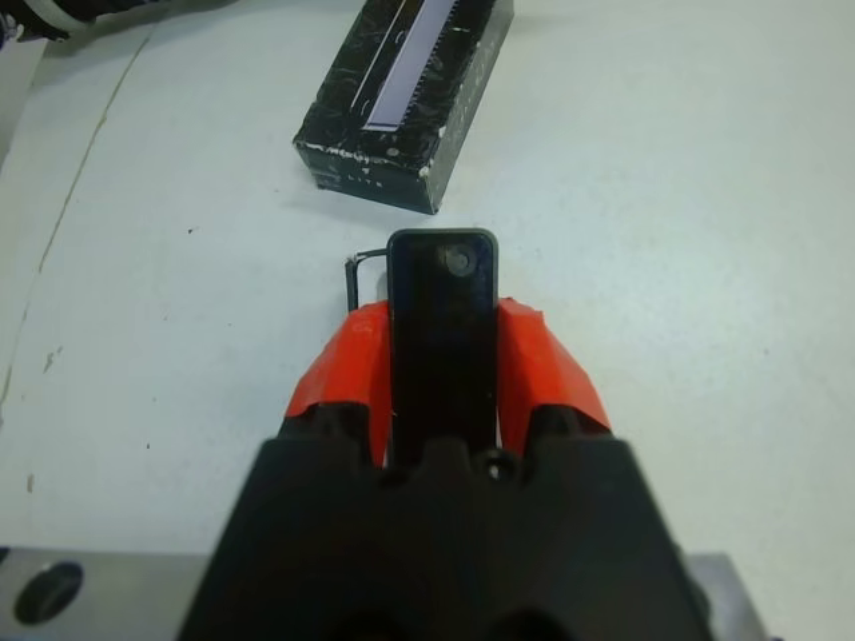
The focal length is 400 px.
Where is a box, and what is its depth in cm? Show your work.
Location: (381, 136)
Edges: (334, 62), (474, 116)
Span in pixels = √((474 − 334)² + (116 − 62)²) = 150 px
Actual span ≈ 5.8 cm
Distance = focal length × actual span / span in pixels = 400 × 5.8 / 150 = 15.5 cm
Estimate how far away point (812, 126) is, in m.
0.15
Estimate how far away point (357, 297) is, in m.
0.13
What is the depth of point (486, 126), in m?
0.17
